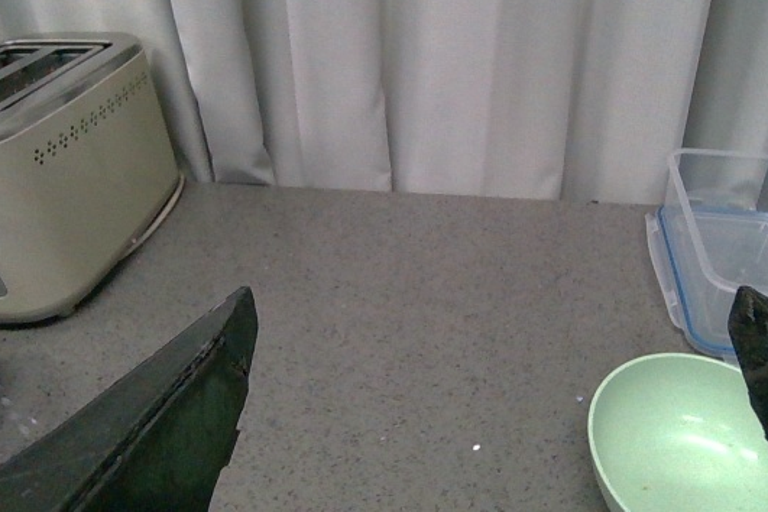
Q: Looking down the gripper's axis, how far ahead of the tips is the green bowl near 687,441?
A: Still 163 millimeters.
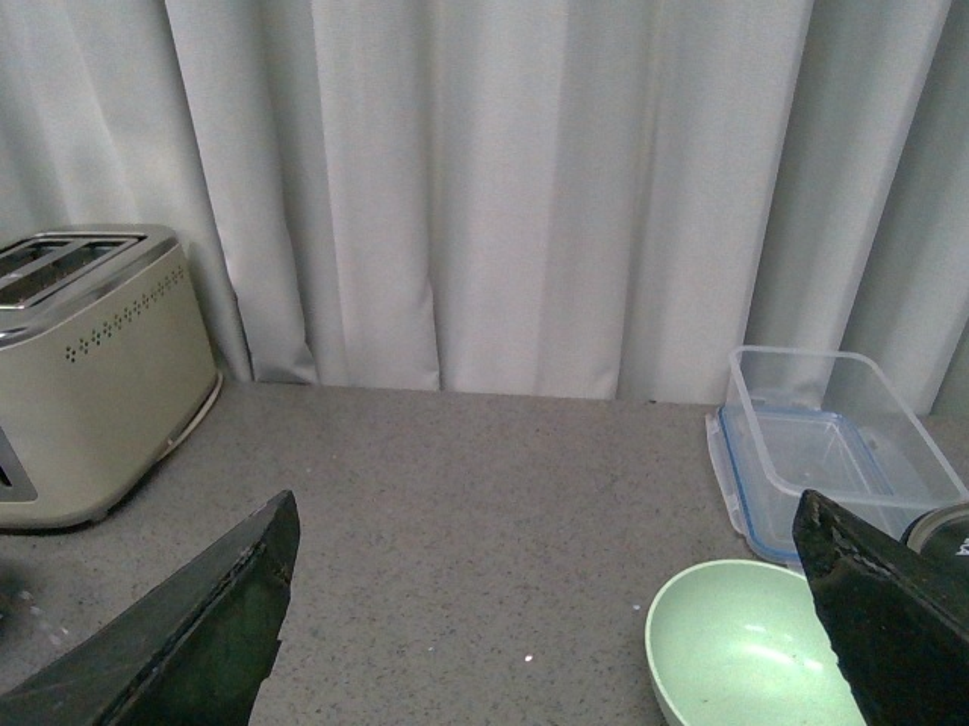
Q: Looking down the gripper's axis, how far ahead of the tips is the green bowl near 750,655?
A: Still 161 millimeters.
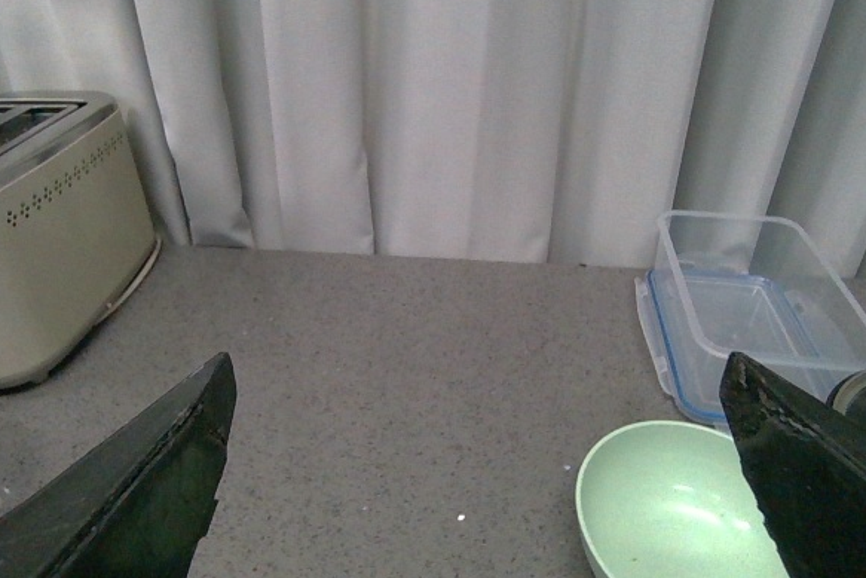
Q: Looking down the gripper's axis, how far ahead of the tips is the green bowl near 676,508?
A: Still 164 millimeters.
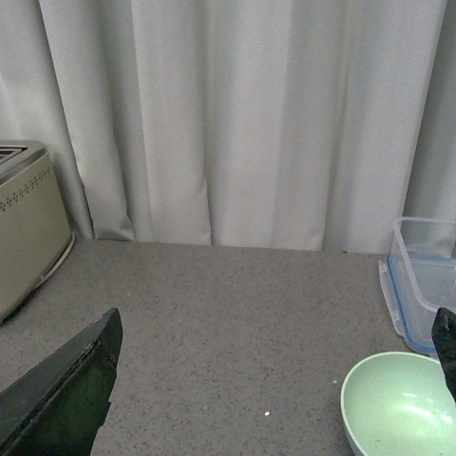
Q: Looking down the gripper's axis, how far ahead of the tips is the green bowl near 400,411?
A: Still 160 millimeters.
